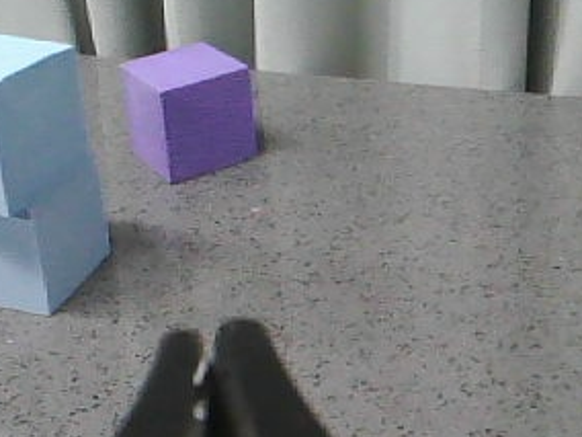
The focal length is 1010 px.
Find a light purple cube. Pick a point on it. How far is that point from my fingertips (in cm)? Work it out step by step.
Where the fingertips would meet: at (234, 403), depth ≈ 11.7 cm
Light purple cube: at (189, 103), depth ≈ 58.2 cm
Ahead = object depth - fingertip depth = 58.2 - 11.7 = 46.5 cm
Right of the fingertips ≈ -1.4 cm
Down from the fingertips ≈ -4.5 cm
Distance = √(ahead² + right² + down²) = √(46.5² + (-1.4)² + (-4.5)²) = 46.7 cm
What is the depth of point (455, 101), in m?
0.668
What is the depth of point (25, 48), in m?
0.467
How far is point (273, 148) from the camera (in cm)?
62.8
